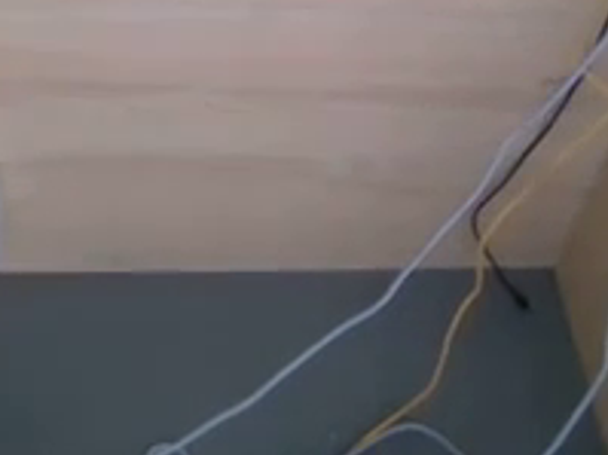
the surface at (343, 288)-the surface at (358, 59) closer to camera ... surface at (358, 59)
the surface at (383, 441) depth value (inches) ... 46.8
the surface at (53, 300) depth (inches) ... 48.8
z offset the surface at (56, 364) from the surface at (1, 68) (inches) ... 7.5
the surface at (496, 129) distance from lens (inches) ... 45.2
